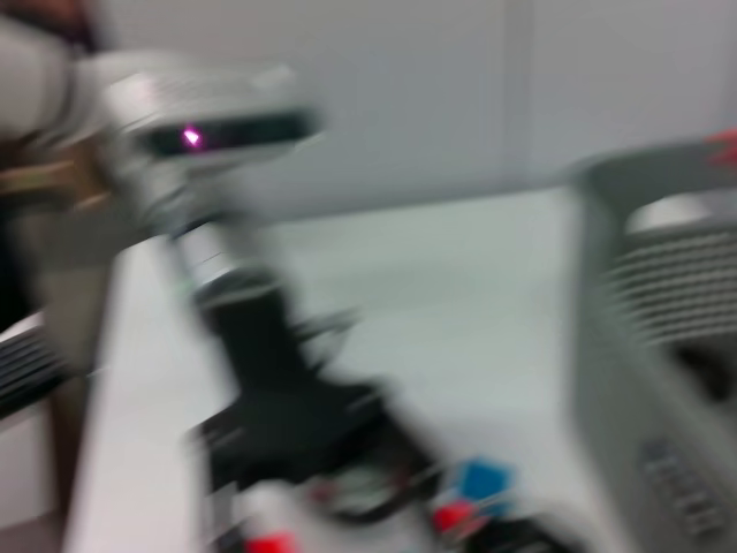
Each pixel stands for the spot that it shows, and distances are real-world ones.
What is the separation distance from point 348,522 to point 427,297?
25.0cm

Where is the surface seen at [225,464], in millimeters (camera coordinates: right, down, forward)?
(-72, 88, 337)

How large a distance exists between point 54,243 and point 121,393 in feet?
5.50

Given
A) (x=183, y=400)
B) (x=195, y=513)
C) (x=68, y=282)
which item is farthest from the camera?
(x=68, y=282)

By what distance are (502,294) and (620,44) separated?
0.958 ft

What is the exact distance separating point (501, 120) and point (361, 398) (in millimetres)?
466

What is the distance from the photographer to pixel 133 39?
64.3 cm

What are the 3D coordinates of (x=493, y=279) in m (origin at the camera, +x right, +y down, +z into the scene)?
(0.110, -0.001, 0.650)

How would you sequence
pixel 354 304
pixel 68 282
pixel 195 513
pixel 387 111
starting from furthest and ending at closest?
pixel 68 282
pixel 387 111
pixel 354 304
pixel 195 513

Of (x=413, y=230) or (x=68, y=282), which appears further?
(x=68, y=282)

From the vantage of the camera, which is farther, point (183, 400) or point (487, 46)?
point (487, 46)

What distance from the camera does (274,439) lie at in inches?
13.24

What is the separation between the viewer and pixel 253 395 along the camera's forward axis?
35.2 cm

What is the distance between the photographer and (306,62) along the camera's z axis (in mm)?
674

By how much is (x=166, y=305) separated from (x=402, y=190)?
0.29 metres

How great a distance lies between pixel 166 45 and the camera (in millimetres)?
649

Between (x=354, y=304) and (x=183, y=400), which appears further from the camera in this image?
(x=354, y=304)

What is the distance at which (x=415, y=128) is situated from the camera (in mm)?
731

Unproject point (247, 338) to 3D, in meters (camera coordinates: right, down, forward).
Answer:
(-0.064, 0.029, 0.348)

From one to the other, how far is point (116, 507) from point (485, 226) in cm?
43.9

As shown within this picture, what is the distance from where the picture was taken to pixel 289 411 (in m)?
0.35

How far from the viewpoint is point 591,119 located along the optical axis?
753 mm

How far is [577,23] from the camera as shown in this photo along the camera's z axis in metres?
0.69
